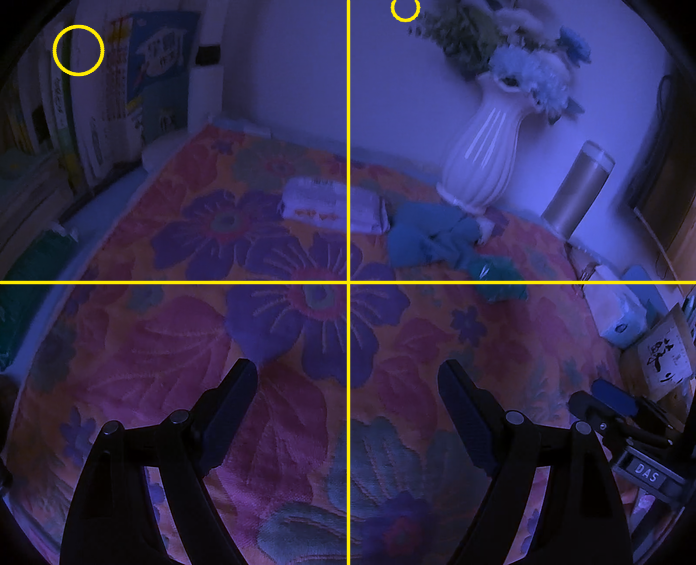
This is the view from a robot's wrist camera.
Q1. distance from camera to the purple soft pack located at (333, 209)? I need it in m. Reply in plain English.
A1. About 0.198 metres from the camera.

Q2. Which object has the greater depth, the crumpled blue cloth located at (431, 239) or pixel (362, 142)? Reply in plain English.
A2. Probably pixel (362, 142).

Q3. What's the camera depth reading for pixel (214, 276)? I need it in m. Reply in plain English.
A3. 0.155 metres.

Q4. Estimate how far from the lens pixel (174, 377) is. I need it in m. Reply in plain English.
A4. I'd say 0.110 metres.

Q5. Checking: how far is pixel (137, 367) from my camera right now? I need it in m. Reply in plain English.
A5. Pixel (137, 367) sits about 0.104 metres away.

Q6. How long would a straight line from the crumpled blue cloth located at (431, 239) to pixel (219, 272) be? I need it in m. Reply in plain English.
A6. It comes to 0.160 metres.

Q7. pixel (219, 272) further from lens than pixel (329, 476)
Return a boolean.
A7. true

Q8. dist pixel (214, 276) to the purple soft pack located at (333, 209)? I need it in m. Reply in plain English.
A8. About 0.101 metres, straight-line.

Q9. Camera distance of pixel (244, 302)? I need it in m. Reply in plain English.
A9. Approximately 0.149 metres.

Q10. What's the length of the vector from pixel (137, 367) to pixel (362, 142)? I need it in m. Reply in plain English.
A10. Just about 0.390 metres.

